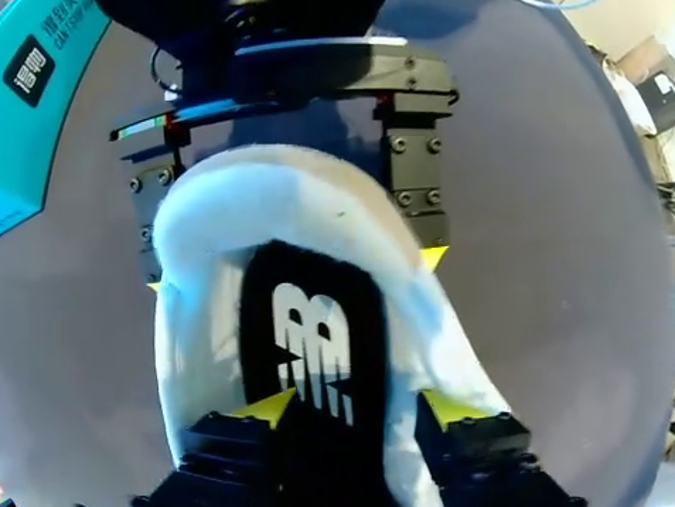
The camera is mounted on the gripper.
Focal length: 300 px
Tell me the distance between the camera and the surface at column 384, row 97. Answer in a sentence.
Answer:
The surface at column 384, row 97 appears at a camera distance of 0.093 m.
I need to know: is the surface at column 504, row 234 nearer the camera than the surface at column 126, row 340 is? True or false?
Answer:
False.
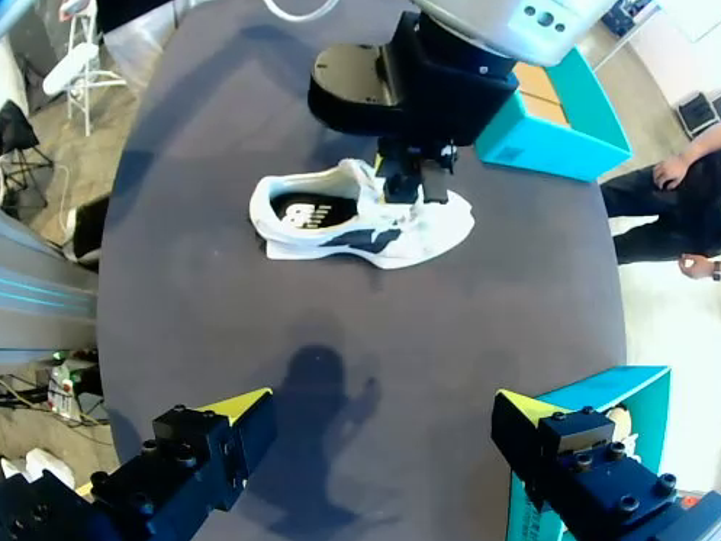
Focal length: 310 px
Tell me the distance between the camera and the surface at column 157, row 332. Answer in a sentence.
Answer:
The surface at column 157, row 332 appears at a camera distance of 0.359 m.
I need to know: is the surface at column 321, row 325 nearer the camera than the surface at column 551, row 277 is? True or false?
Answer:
True.
